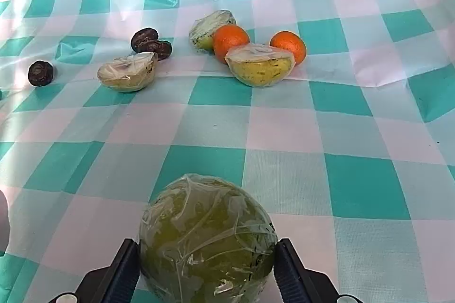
Which side of the green plastic-wrapped fruit at <208, 240>, left or right in the image, would need padding to protect it from a sideways knock against the orange at <287, 41>? Right.
Which way should a wrist camera swing, right or left, to re-center its view from the orange at <287, 41> to the green plastic-wrapped fruit at <208, 240>? Left.
If the camera may only move in a straight line, which of the green plastic-wrapped fruit at <208, 240> or the orange at <287, 41> is the longer trip to bump? The orange.
